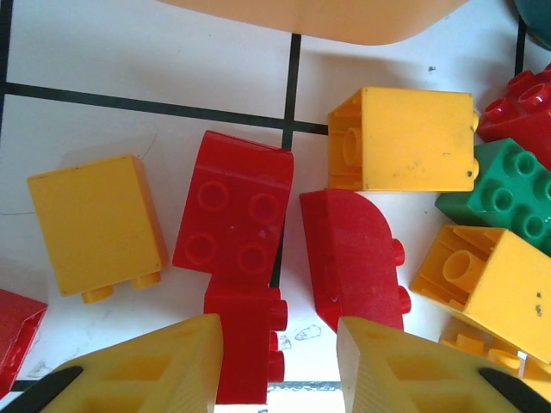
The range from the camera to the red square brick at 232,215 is 107 millimetres.
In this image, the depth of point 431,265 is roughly 136 millimetres.
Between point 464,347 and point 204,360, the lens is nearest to point 204,360.
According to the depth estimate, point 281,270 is 130 millimetres from the camera.
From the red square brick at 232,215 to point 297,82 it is 60 millimetres.
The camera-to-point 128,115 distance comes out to 120 millimetres.
